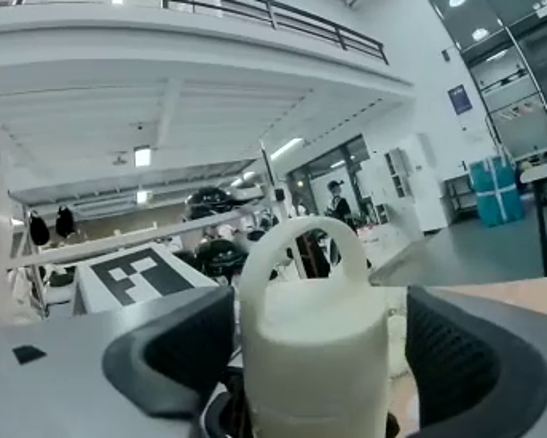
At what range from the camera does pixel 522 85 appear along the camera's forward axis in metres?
1.989

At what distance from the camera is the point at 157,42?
4.803 feet

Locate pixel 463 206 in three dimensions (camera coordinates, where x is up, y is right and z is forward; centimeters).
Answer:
(9.0, 310.7, 324.8)

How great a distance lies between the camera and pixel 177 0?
1.756 m

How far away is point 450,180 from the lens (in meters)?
3.307

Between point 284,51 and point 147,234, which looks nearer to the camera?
point 147,234

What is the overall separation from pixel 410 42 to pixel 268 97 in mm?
2892

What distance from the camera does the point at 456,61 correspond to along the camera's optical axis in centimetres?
257.7

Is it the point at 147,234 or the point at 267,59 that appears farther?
the point at 267,59

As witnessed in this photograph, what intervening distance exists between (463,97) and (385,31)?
6.747 ft

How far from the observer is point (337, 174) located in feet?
17.986

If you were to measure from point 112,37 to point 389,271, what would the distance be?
353.8 cm

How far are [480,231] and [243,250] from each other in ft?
9.405

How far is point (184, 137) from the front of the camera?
3435 millimetres

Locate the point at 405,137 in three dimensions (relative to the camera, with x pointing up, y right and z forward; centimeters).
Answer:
(143.1, 239.1, 376.1)

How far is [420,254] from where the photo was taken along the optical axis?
109.60 inches

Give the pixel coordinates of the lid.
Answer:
[316,341]

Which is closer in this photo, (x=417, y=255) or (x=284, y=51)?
(x=284, y=51)
